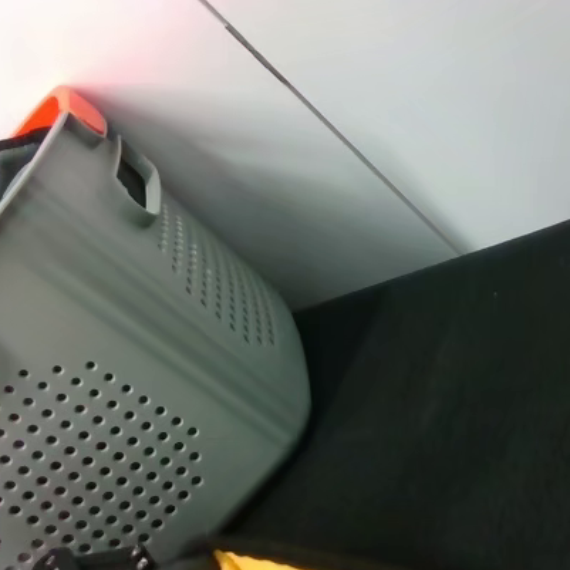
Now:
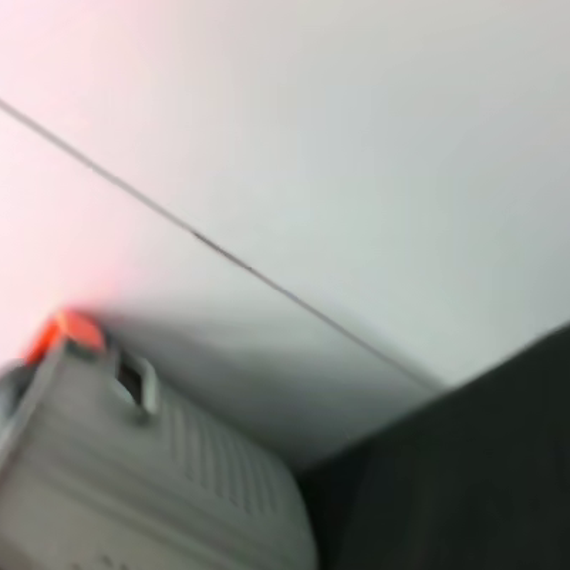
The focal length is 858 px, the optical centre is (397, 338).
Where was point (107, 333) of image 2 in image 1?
[109, 122]
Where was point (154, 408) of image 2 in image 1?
[156, 211]
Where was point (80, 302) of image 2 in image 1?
[84, 81]
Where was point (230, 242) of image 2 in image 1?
[264, 38]
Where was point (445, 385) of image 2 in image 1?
[473, 249]
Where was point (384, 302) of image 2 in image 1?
[423, 139]
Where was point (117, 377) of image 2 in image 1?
[117, 171]
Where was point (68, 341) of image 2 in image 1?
[69, 120]
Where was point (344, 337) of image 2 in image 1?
[371, 173]
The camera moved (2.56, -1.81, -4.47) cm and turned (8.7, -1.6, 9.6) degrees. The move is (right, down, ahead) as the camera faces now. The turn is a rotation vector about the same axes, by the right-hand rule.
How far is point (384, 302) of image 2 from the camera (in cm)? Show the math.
In image 1: (423, 139)
Lens distortion: small
Without the rotation = (423, 139) rotated by (-8.7, 1.6, -9.6) degrees = (424, 268)
Shift in x = 424 − 384 = 40 px
Pixels from centre = 424 − 397 = 27 px
Depth = (focal length × move right − pixels from centre × move ahead) / shift = (858 × 2.56 − 27 × (-4.47)) / 40 = (2196.48 − (-120.69)) / 40 = 2317.17 / 40 = 57.9 cm
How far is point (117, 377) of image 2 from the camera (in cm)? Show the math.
In image 1: (117, 171)
Lens distortion: small
Without the rotation = (117, 171) rotated by (-8.7, 1.6, -9.6) degrees = (134, 349)
Shift in y = 349 − 377 = -28 px
Pixels from centre = 349 − 338 = 11 px
Depth = (focal length × move down − pixels from centre × move ahead) / shift = (858 × (-1.81) − 11 × (-4.47)) / (-28) = (-1552.98 − (-49.17)) / (-28) = -1503.81 / (-28) = 53.7 cm
